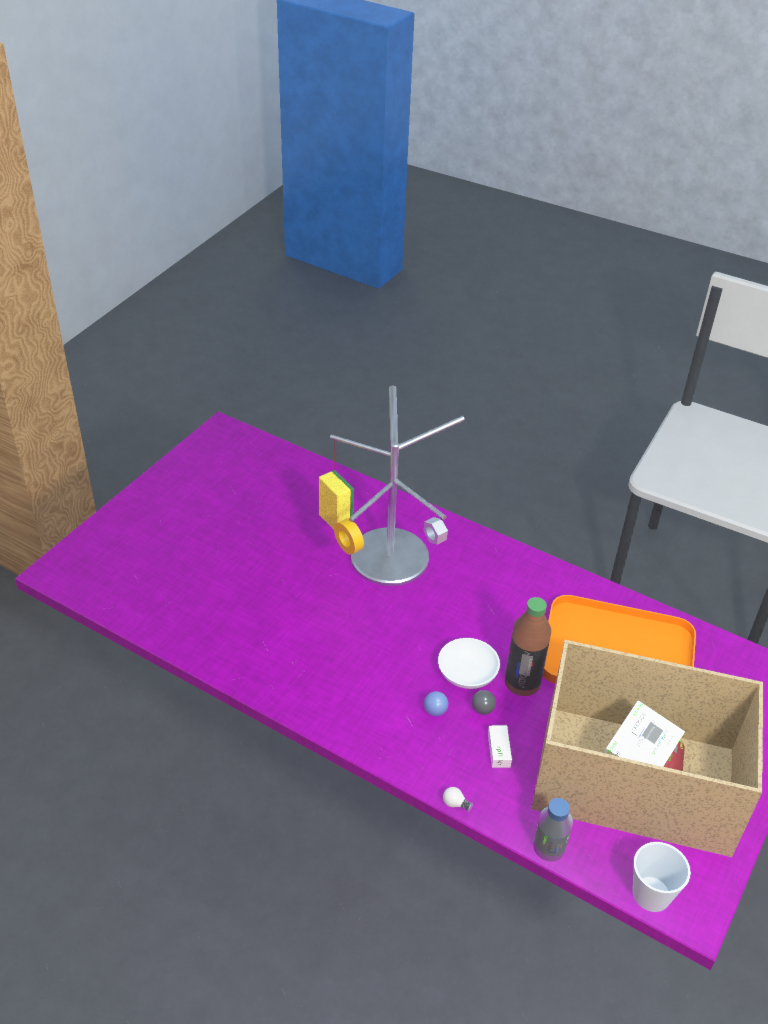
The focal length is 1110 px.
Of the two, the spot at pixel 375,549 and the spot at pixel 415,346, the farther is the spot at pixel 415,346.
The nut seen at 435,530 lies at roughly 6.1 feet from the camera.
Comparing how far the spot at pixel 517,940 and the ball seen at 484,702 are from the camera, the nearer is the ball seen at 484,702.
From the viewpoint of this photo, the box seen at 645,737 is 5.5 feet away.
